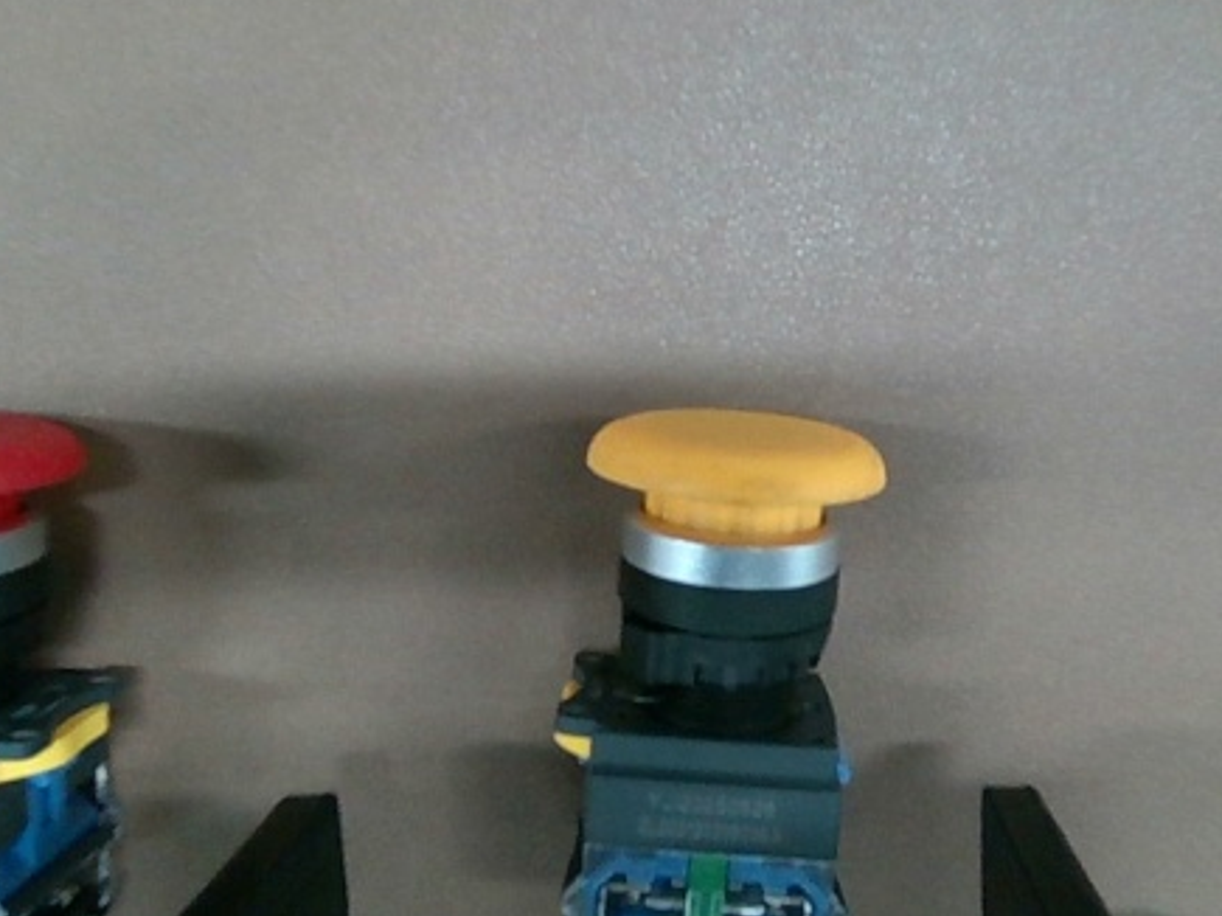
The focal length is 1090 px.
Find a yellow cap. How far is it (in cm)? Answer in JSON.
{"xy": [743, 479], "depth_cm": 14.0}
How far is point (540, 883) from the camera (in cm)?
17.0
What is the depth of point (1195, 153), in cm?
16.2
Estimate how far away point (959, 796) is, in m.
0.17
